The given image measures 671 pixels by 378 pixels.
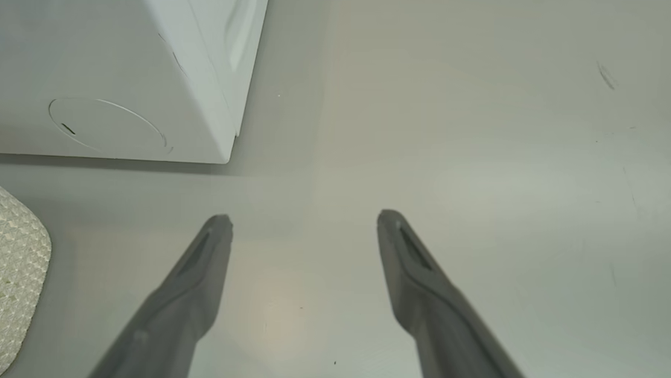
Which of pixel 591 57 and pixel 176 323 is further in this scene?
pixel 591 57

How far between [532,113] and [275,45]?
1.097ft

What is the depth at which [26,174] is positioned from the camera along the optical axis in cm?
40.4

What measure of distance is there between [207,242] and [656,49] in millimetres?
636

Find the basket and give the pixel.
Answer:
[1,259]

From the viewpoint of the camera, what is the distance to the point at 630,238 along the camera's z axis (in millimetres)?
380

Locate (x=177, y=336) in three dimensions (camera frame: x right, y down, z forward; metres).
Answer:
(-0.031, 0.029, 0.070)

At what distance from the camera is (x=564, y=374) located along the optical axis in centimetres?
32.4

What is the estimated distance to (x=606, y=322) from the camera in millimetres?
345

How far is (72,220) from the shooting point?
0.381m

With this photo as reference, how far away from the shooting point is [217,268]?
0.089 metres

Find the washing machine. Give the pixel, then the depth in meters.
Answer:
(187, 20), 0.254 meters

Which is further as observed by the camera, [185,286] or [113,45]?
[113,45]

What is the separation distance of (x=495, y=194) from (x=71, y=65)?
1.321 ft

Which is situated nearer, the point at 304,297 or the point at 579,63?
the point at 304,297

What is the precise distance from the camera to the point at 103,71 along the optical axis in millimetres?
262

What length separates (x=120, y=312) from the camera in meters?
0.342

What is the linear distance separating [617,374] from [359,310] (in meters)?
0.218

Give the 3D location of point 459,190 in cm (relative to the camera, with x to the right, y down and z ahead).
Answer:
(12.9, 0.2, 40.2)
